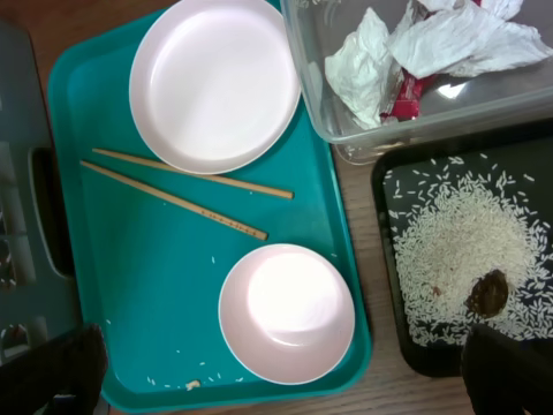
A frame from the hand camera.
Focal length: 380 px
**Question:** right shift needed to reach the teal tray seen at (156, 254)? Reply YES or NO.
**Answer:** NO

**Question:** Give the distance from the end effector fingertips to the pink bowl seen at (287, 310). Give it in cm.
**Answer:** Roughly 26.9 centimeters

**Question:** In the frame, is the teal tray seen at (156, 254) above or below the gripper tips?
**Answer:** Above

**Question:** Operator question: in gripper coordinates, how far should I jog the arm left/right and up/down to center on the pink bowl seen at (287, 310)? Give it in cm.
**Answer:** Right 0.3 centimeters, then down 16.7 centimeters

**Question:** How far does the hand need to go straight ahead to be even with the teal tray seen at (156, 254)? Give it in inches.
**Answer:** Roughly 10.7 inches

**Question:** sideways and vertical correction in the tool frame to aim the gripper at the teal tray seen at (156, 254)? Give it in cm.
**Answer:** Left 13.8 centimeters, then down 14.4 centimeters

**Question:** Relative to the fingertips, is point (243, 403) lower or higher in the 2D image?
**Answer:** Lower

